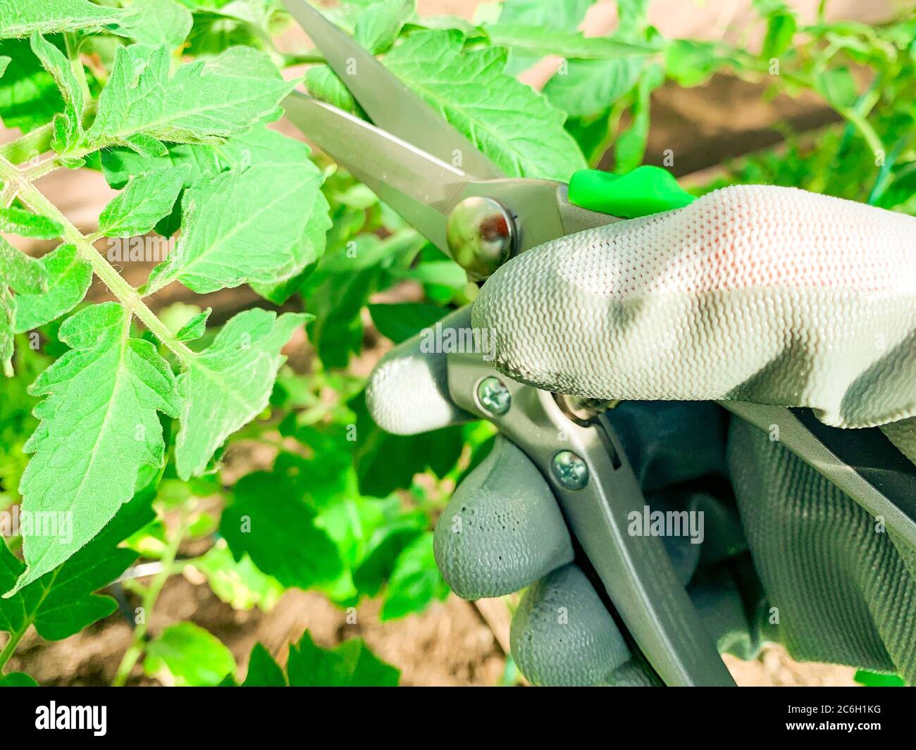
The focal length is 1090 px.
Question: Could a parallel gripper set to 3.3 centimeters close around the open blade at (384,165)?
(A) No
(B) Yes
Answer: B

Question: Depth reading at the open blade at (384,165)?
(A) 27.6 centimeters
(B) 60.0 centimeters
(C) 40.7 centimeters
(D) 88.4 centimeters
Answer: A

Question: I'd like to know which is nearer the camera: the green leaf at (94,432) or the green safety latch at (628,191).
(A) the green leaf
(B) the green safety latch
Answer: A

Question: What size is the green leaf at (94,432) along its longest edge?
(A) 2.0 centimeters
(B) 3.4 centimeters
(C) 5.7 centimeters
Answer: C

